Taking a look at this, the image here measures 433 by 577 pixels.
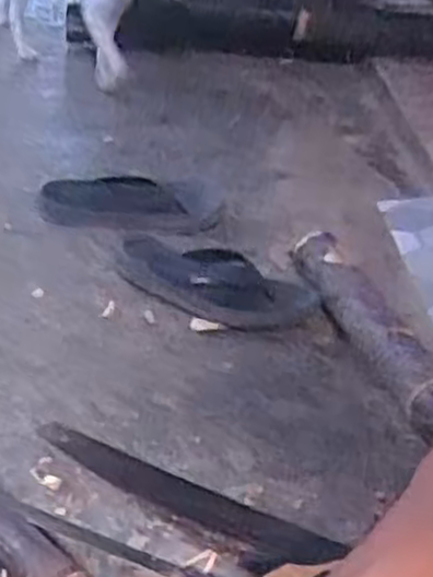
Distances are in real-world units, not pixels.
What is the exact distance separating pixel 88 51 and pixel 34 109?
0.16 m

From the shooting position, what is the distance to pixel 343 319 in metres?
1.07

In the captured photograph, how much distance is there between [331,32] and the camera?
1718 mm

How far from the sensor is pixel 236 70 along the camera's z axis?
1710 millimetres

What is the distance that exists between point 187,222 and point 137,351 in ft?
0.95

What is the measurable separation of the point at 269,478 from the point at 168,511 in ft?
0.41

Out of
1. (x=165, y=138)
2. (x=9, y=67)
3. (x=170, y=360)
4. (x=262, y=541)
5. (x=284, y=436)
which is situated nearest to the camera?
(x=262, y=541)

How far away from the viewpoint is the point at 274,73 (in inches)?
69.06

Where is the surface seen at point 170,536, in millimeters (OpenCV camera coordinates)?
(-46, 250, 819)

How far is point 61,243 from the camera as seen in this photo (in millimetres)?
1225

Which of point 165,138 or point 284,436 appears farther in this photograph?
point 165,138

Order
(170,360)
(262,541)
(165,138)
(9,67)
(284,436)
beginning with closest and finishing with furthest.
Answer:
(262,541) → (284,436) → (170,360) → (165,138) → (9,67)

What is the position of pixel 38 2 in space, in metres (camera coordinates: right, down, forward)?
(-0.370, -0.576, 1.805)

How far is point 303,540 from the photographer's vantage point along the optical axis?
81.7cm

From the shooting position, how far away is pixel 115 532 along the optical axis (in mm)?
816

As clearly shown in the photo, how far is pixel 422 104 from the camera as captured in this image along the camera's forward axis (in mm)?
1595

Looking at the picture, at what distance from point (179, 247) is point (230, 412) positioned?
1.089 feet

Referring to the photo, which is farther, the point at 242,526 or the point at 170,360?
the point at 170,360

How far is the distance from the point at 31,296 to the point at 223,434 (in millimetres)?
340

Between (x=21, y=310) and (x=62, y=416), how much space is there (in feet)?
0.68

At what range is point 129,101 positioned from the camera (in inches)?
62.58

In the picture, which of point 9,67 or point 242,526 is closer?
point 242,526

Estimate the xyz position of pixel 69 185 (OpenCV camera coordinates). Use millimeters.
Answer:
(-221, -150, 1267)
